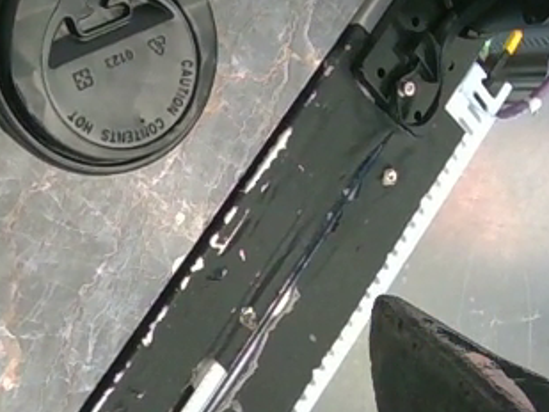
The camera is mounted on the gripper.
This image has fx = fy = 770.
Between point [102, 350] and point [469, 380], the one lying at greater depth is point [102, 350].
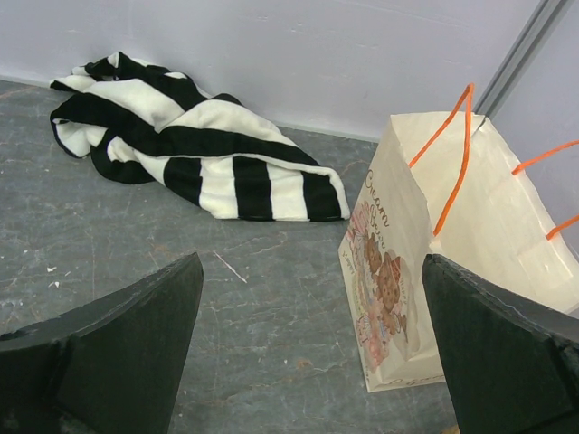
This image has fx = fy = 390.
Between point [500, 325] and point [146, 244], the one lying at greater depth is point [146, 244].
